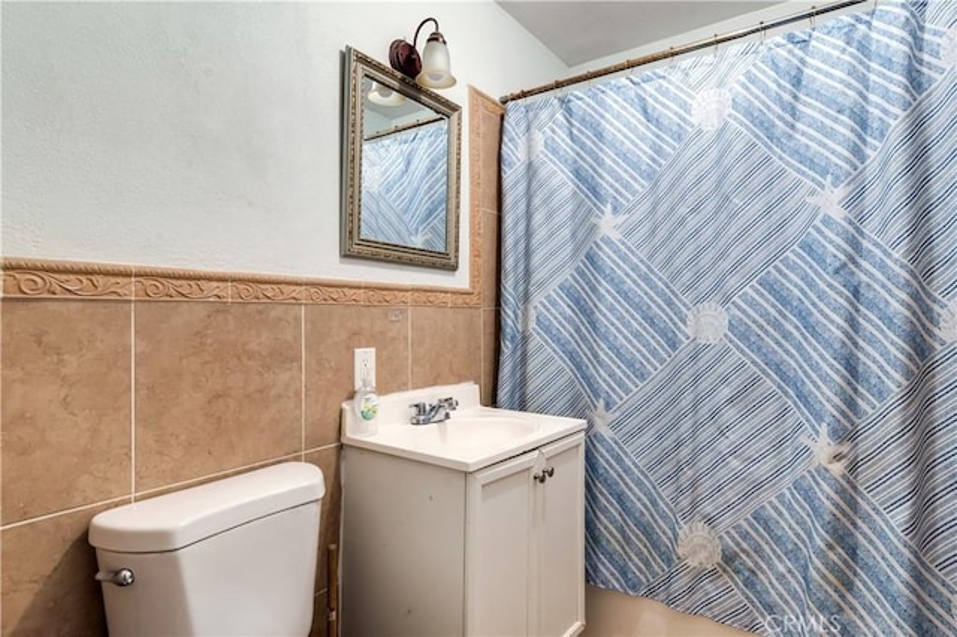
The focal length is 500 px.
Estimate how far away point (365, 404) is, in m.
1.38
